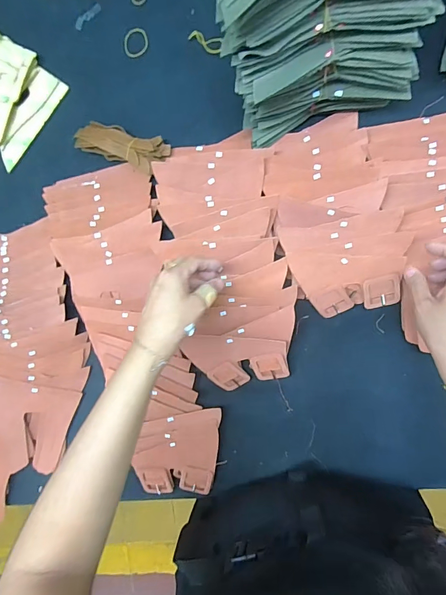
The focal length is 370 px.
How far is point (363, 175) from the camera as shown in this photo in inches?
18.69

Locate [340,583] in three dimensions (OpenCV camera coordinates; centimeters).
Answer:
(8.0, 19.5, 25.1)

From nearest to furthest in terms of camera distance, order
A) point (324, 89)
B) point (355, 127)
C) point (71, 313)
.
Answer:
point (324, 89) < point (355, 127) < point (71, 313)

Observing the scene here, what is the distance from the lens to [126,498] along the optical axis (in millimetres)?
564

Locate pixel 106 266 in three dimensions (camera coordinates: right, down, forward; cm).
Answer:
(-17.0, -4.5, 54.0)

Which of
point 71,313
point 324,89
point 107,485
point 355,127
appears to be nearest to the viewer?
point 107,485

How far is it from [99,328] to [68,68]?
0.41 meters

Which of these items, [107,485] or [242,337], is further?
[242,337]

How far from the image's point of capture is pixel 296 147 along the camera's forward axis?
0.51 meters

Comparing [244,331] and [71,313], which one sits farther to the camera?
[71,313]

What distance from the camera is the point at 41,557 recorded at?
0.926 ft

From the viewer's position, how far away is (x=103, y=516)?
1.058 feet

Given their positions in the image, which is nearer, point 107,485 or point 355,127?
point 107,485

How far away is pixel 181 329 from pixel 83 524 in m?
0.18

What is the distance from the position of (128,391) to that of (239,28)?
351 mm

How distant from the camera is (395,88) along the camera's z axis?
43.2cm

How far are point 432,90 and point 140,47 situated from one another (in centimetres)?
42.7

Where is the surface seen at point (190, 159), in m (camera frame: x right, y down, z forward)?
(-0.046, -0.194, 0.520)

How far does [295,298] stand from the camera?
19.23 inches

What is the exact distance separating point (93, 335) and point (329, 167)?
1.341 feet

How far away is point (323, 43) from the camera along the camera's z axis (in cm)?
38.3

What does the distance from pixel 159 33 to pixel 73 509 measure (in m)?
0.62

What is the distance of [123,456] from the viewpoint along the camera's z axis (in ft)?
1.11
